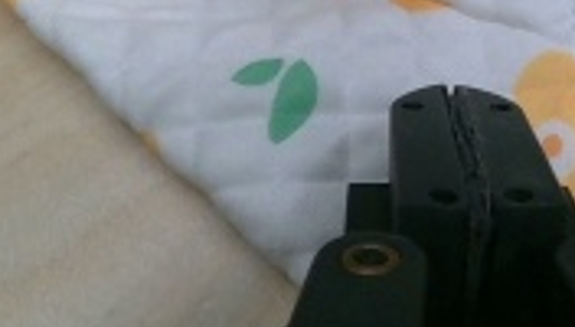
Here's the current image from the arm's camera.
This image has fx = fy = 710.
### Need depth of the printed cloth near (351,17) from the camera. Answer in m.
0.106

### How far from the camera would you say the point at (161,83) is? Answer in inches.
4.1

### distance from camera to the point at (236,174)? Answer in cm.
9.8

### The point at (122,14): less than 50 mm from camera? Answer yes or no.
No.

